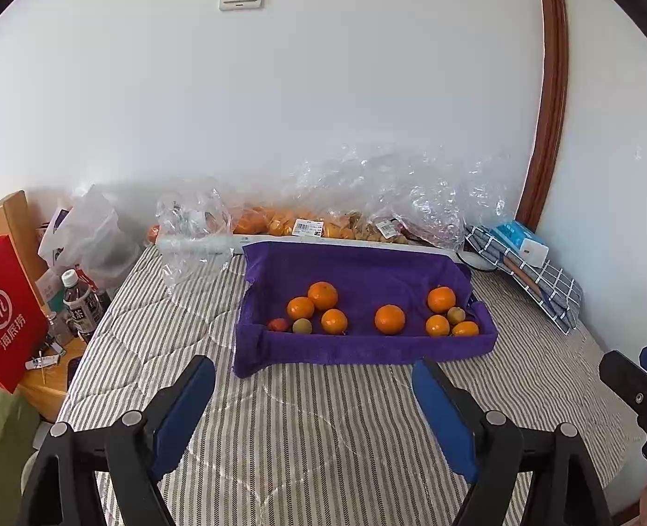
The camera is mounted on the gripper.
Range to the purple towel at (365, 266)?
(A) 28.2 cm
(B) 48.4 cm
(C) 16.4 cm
B

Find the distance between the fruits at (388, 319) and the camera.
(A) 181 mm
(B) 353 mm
B

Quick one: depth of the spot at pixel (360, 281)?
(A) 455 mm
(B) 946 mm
A

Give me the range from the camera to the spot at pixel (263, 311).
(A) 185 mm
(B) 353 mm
B

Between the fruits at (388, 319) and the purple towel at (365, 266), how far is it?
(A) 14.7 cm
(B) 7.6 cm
A

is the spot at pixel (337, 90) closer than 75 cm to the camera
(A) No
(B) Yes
B

